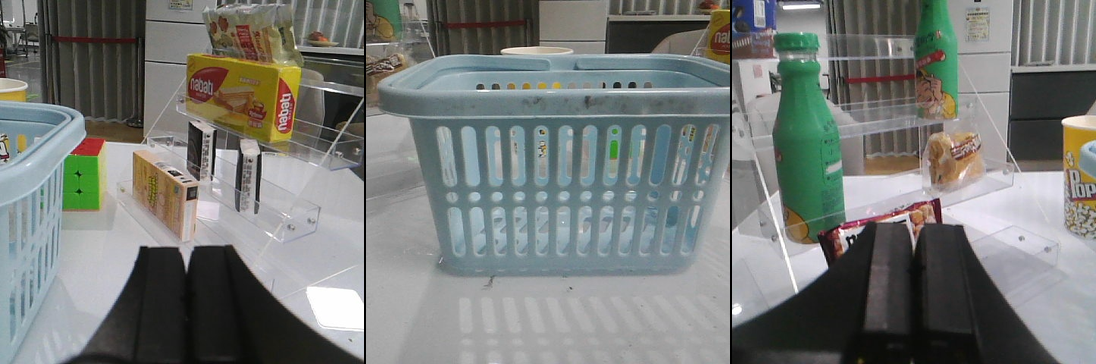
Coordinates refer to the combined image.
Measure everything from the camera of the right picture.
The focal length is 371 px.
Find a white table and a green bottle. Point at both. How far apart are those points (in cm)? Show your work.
White table: pixel (1029, 304), depth ≈ 43.9 cm
Green bottle: pixel (809, 144), depth ≈ 35.9 cm
Offset in the image plane ≈ 29.9 cm
Depth offset = 43.9 − 35.9 = 8.0 cm
Straight-line distance = √(offset in the image plane² + depth offset²) = √(29.9² + 8.0²) = 31.0 cm
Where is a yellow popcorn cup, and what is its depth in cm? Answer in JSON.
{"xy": [1080, 182], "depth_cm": 57.1}
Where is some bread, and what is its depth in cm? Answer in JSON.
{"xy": [952, 158], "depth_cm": 48.4}
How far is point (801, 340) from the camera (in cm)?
6.2
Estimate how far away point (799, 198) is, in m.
0.372
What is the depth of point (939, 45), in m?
0.521
